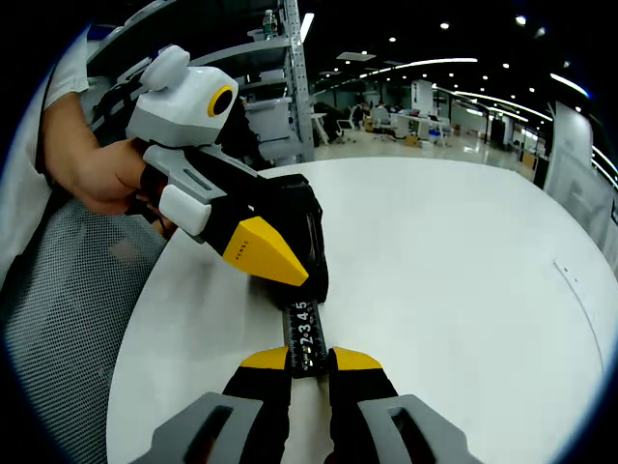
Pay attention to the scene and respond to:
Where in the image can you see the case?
[290,237]

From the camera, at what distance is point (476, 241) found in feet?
0.66

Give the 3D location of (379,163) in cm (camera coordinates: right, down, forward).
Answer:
(16.4, -19.7, 45.5)

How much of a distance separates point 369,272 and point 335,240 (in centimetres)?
6.1

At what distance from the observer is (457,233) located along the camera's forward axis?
0.722 feet

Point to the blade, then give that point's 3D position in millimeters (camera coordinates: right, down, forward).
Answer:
[304,336], at (-4, 56, 115)

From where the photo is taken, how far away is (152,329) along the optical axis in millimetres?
146

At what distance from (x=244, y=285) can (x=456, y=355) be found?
0.20 meters

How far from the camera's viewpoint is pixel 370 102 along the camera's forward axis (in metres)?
4.50

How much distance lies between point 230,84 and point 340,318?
0.647 ft

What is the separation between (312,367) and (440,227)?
0.775 feet

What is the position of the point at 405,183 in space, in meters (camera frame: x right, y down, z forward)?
(0.180, -0.118, 0.354)

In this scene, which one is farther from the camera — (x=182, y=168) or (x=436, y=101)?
(x=436, y=101)

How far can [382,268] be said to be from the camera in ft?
0.63

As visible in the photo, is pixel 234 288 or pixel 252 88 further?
pixel 252 88

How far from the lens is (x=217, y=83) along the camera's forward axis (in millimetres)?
93

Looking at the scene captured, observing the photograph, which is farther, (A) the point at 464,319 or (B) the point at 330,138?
(B) the point at 330,138

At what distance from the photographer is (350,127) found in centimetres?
437.9

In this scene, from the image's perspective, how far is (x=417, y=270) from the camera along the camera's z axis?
0.18 metres
